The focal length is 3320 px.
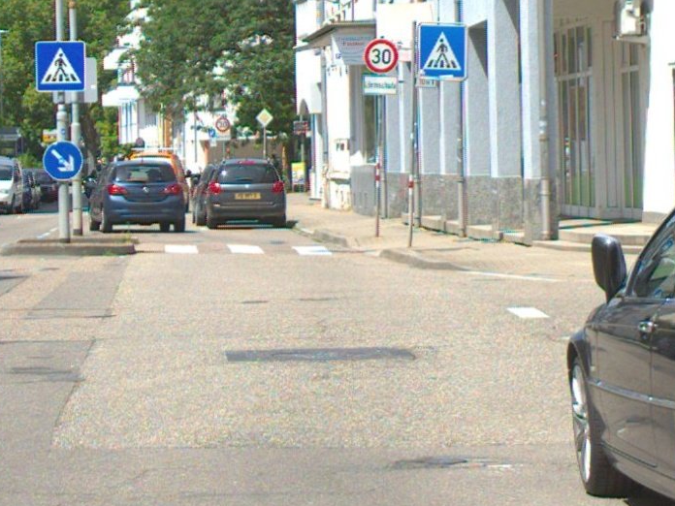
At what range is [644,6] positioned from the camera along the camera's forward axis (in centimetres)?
5010

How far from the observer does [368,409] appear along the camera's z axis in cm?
1856

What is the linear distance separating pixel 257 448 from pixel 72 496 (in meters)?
2.45

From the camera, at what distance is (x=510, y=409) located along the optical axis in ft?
60.9

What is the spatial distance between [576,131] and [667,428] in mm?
33500

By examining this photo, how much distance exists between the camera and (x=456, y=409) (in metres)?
18.5

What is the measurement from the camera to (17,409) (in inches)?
734

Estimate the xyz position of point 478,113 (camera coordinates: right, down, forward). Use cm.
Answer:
(245, -239, 5773)

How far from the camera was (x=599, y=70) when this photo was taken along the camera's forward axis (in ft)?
175

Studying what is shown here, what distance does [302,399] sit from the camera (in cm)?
1931

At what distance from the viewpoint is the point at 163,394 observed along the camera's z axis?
65.0 ft

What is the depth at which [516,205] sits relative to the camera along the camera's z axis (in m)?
53.8

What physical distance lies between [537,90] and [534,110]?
1.01ft

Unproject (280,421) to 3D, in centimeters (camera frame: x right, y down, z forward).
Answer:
(-31, 90, 1795)

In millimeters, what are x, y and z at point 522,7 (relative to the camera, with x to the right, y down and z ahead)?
(2774, -3672, 49999)
